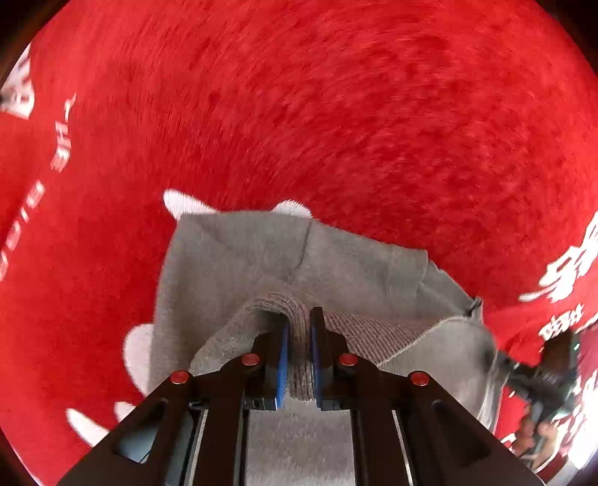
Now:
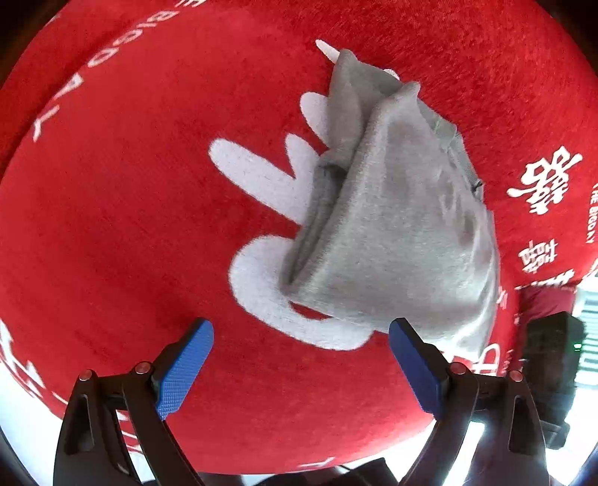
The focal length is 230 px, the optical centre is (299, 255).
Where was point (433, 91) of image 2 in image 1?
[376, 214]
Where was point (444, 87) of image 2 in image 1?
[394, 203]
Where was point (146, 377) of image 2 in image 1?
on the gripper
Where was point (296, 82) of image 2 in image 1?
[128, 303]
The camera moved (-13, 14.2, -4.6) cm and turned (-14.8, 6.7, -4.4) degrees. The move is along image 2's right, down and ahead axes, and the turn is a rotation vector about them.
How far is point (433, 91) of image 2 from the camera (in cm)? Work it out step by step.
Same point in image 1: (376, 214)
Lens distortion: too large to triangulate
Depth ≈ 19.9 cm
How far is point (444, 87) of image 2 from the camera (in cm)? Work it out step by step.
Same point in image 1: (394, 203)
Lens distortion: too large to triangulate
Depth ≈ 18.6 cm
